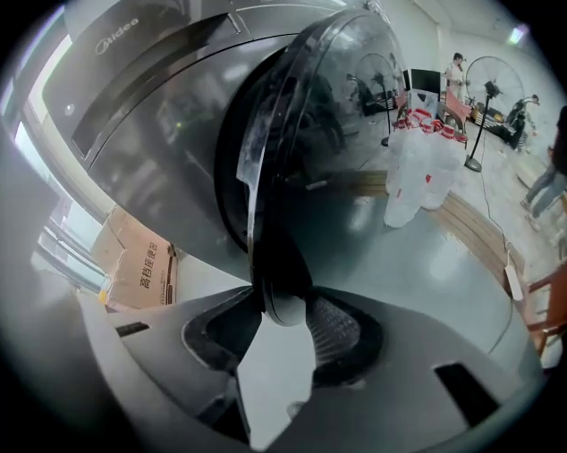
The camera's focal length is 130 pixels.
Point (174, 302) from point (162, 230), distance? Report lengths in cm.
Answer:
roughly 110.8 cm
So how far away from us is point (387, 297) in this picture? Report lengths in cm.
Answer:
roughly 44.0 cm
Is point (174, 302) nearer to the point the photo was taken from than point (403, 281)? Yes or no?
Answer:
no
In this picture, how far from the camera is point (162, 230)? Report lengths in cm.
Answer:
roughly 14.9 cm
Given 200 cm, is point (187, 267) nearer the camera than that? Yes or no?
Answer:
yes
What depth would a depth sensor at the camera report for point (232, 255)? Report lengths in cm.
Answer:
roughly 23.3 cm
Work out how far point (197, 220) is from the camera's viewpoint. Report lengths in cm.
Answer:
roughly 16.4 cm
